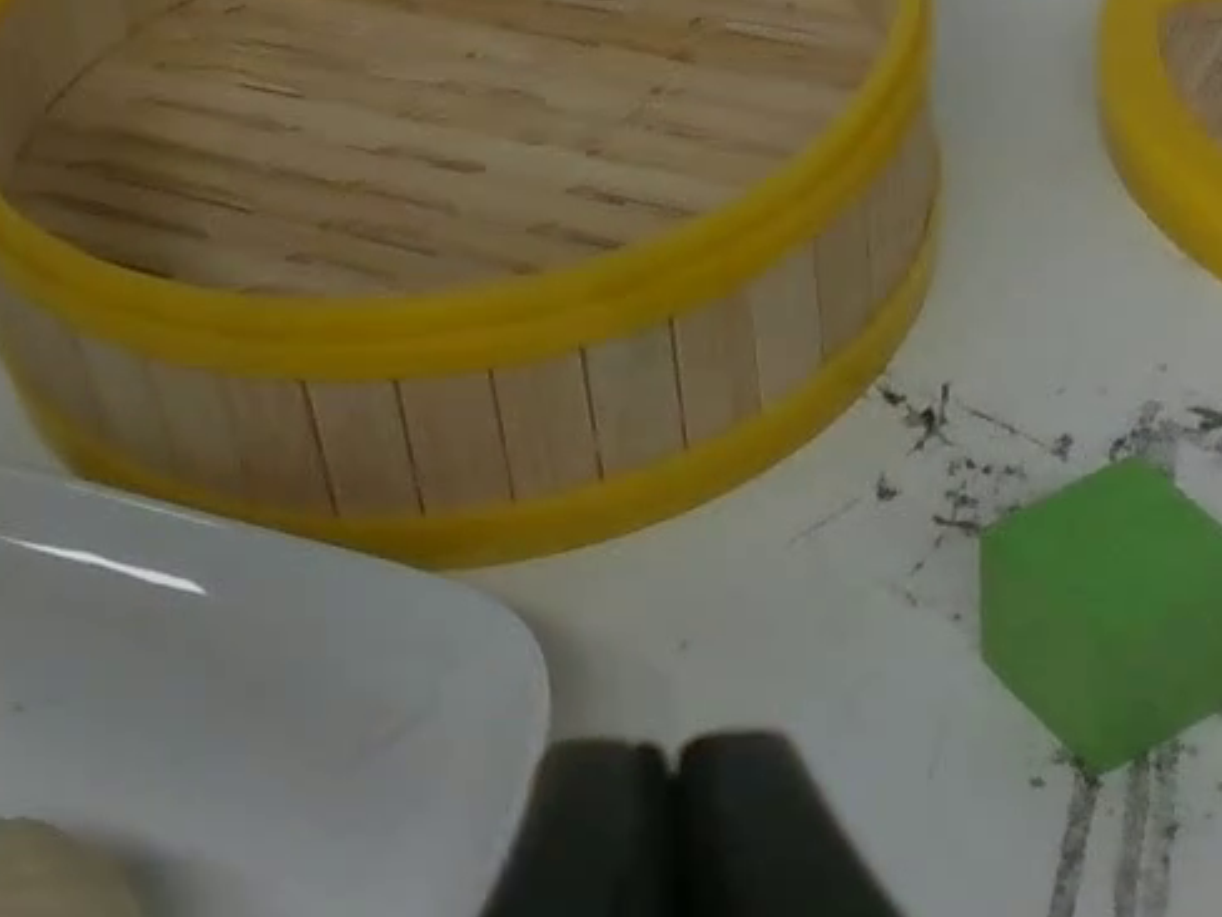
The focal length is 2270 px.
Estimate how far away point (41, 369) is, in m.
0.468
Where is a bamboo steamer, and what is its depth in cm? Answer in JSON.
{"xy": [441, 136], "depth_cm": 52.2}
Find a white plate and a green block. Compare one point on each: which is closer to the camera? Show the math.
White plate: at (18, 645), depth ≈ 44.3 cm
Green block: at (1120, 582), depth ≈ 38.0 cm
Comparison: 38.0 < 44.3
Answer: green block
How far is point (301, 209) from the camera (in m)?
0.504
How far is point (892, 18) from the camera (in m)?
0.468
